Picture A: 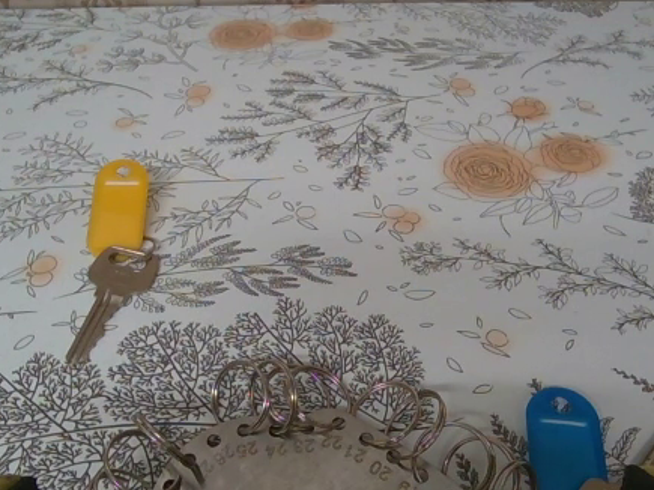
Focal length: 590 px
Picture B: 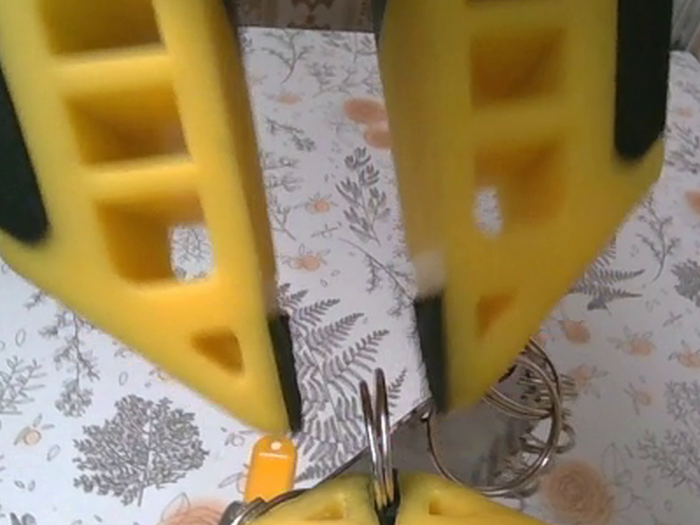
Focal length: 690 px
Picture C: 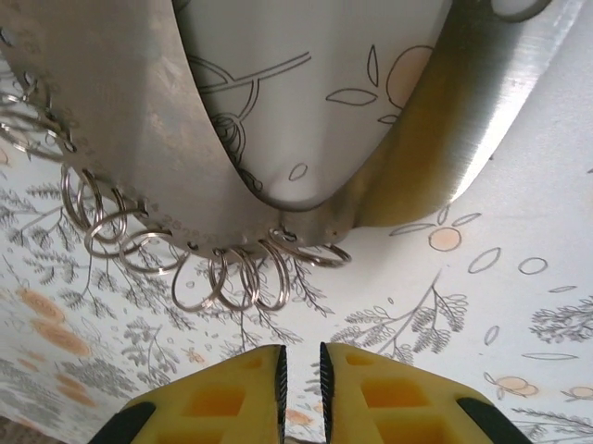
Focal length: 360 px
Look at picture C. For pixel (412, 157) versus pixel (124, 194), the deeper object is pixel (124, 194).
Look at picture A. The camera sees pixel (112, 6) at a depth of 39.3 cm.
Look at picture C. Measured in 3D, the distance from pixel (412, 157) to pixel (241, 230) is 5.6 cm.
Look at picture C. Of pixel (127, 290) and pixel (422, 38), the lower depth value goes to pixel (422, 38).
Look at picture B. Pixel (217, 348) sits 8.0 cm from the camera.
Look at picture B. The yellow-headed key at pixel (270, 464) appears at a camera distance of 34.8 cm.
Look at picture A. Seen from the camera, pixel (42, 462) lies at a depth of 17.4 cm.
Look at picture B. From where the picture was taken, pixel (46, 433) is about 34.6 cm away.
